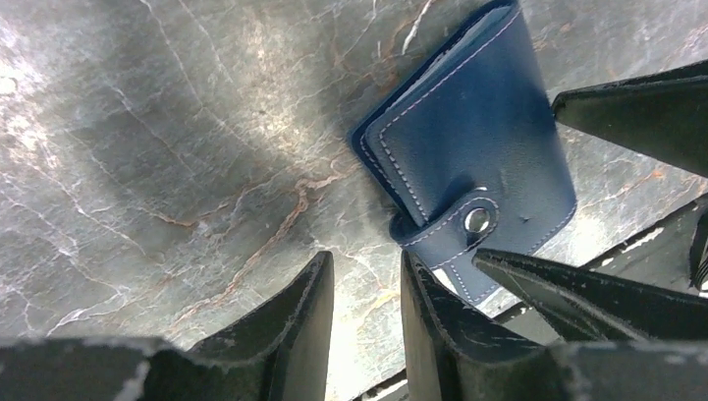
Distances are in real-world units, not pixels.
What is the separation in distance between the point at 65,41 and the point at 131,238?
2.10 inches

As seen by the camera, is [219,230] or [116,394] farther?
[219,230]

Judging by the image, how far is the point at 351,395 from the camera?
0.195 metres

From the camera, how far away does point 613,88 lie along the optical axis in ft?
0.506

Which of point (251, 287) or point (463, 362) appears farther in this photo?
point (251, 287)

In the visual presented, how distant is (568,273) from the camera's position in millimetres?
123

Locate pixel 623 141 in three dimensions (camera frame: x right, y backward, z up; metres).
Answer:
(0.110, -0.169, 0.024)

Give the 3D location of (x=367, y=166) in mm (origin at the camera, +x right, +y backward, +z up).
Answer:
(5, -144, 11)

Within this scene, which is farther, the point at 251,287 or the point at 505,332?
the point at 251,287

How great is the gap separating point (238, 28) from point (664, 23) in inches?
8.31

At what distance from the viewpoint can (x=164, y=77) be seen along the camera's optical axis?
0.114 meters

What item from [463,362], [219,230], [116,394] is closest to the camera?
[116,394]

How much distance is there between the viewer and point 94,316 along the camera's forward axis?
12.8 centimetres

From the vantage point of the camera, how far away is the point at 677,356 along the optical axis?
32 millimetres

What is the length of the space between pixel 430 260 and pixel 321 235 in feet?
0.139

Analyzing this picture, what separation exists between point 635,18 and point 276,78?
6.96 inches

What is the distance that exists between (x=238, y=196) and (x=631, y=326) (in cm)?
11.7

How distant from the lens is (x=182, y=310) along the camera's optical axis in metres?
0.140

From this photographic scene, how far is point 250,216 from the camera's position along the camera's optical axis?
140 millimetres

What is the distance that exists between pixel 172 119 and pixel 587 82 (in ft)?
0.591

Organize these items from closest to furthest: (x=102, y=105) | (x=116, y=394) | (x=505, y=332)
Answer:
1. (x=116, y=394)
2. (x=505, y=332)
3. (x=102, y=105)

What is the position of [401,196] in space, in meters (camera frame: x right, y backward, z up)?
(0.016, -0.144, 0.001)

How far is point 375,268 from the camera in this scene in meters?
0.174
